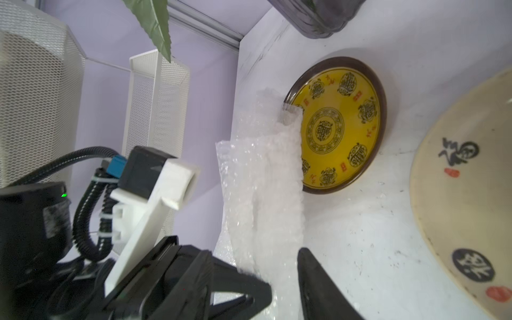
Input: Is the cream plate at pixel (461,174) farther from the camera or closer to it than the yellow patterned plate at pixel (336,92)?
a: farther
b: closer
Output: b: closer
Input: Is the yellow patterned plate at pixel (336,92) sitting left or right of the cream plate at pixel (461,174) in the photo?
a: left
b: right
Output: a: left
